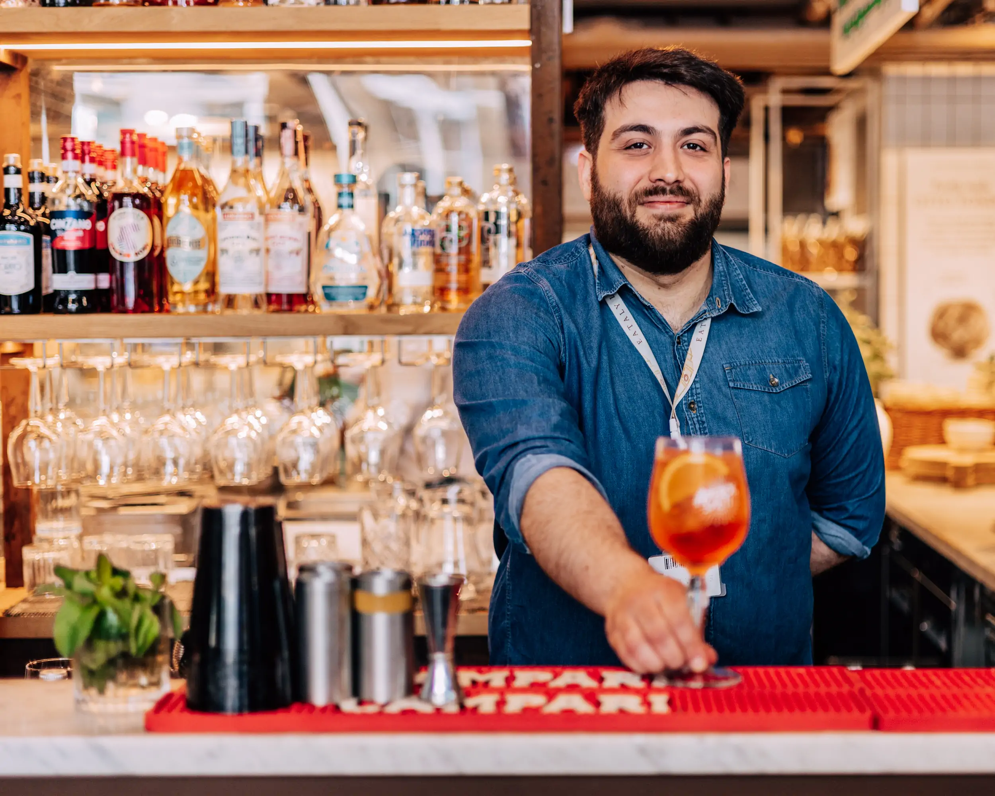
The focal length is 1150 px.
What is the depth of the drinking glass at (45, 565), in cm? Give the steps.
Opposite edges: (22, 562), (79, 562)
True span ≈ 11.9 cm
Span in pixels = 79 - 22 = 57 px
Depth = focal length · true span / span in pixels = 1150 · 11.9 / 57 = 240.1 cm
